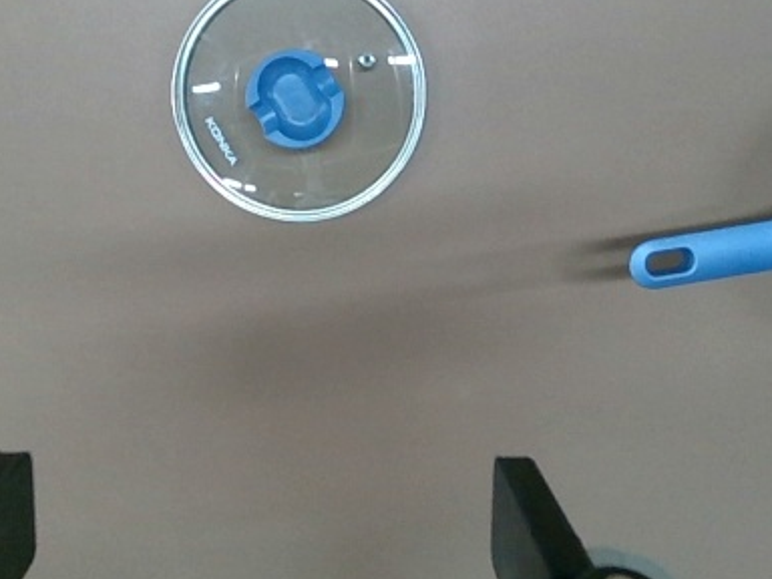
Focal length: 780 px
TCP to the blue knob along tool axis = 32.5 cm.
